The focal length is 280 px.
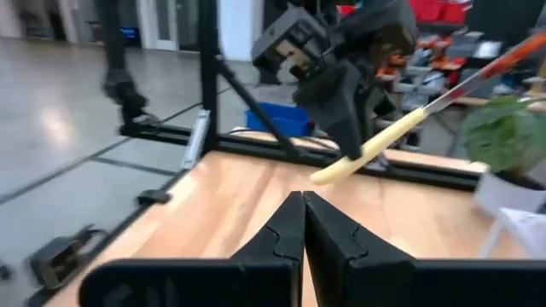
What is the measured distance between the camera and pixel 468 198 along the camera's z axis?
0.586 metres

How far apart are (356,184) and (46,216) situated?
192.7 centimetres

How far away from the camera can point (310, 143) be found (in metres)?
0.783

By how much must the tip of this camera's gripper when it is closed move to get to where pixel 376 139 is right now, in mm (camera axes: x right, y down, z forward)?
(72, -30, 112)

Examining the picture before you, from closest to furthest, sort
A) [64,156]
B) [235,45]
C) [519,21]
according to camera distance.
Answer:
[64,156]
[519,21]
[235,45]

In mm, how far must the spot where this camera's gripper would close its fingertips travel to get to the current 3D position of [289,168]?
550

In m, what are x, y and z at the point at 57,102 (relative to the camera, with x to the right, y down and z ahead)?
(-2.815, -0.665, 3.516)

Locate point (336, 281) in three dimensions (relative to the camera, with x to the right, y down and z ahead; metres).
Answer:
(0.015, 0.030, 0.064)

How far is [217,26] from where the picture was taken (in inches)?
23.50

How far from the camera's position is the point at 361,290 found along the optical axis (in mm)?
50

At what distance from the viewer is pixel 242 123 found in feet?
10.529

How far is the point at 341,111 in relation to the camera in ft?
0.765

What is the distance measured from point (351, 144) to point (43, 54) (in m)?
6.836

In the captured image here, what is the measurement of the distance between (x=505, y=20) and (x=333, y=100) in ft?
16.985

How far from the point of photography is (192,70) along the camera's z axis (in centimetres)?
509.0

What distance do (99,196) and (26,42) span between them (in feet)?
18.497

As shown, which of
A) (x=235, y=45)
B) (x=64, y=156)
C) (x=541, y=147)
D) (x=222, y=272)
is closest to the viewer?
(x=222, y=272)

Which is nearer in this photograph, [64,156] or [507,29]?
[64,156]

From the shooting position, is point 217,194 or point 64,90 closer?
point 217,194

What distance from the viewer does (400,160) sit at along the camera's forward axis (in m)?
0.691

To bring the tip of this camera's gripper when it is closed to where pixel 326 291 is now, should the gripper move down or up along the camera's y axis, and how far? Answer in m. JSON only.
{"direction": "down", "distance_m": 0.018}

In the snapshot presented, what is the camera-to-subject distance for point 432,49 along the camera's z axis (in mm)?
1905

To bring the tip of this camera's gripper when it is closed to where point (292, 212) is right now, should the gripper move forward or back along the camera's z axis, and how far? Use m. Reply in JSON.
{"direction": "back", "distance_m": 0.026}

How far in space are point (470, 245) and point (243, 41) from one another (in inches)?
220.75

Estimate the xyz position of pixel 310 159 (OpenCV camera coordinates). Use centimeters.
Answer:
(8.8, 1.2, 66.9)

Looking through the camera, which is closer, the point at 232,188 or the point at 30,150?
the point at 232,188

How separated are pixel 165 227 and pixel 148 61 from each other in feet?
18.491
